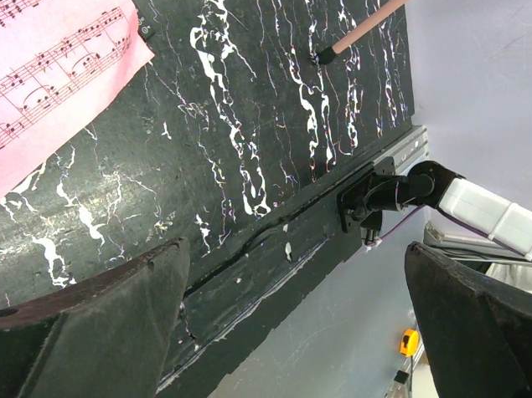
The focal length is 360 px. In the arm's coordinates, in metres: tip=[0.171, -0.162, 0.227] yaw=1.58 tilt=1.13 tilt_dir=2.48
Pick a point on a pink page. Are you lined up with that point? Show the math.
Pink page: pixel (49, 51)
Spot straight below the gripper: (76, 207)
Offset right in the picture ~ -0.022 m
Offset up in the picture ~ 0.106 m
Picture right, in the arm's axes = (cos(yaw), sin(yaw)) = (cos(1.58), sin(1.58)) = (-0.009, 1.000)
Picture up, in the arm's axes = (-sin(yaw), cos(yaw)) = (-1.000, -0.009)
Move = offset right * picture right + offset up * picture up = -0.022 * (-0.009, 1.000) + 0.106 * (-1.000, -0.009) = (-0.106, -0.023) m
Target = tip + move = (0.171, -0.162) + (-0.106, -0.023) = (0.065, -0.185) m
Distance to move = sqrt((-0.106)**2 + (-0.023)**2) = 0.108 m
Lined up (within 0.02 m)? 0.108 >= 0.02, so no
